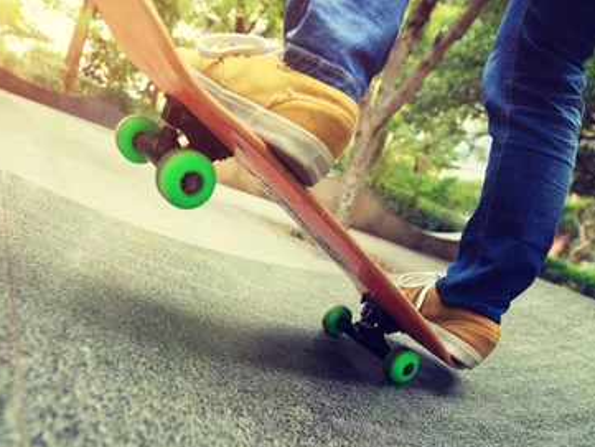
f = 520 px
- I'd like the distance from the camera to the shoe sole seen at <277, 134>.
A) 0.639 metres
B) 0.988 metres
C) 1.526 metres
- A
- Where along the depth axis is the tan sneaker seen at <276, 101>, counting from the camera?
A) 1.508 metres
B) 0.651 metres
C) 2.296 metres
D) 0.991 metres
- B
- Compute the depth of the denim cuff seen at <320, 70> in camera coordinates.
A) 1.443 metres
B) 0.660 metres
- B
- Pick the nearer of point <317, 83> and point <561, 167>.
A) point <317, 83>
B) point <561, 167>
- A
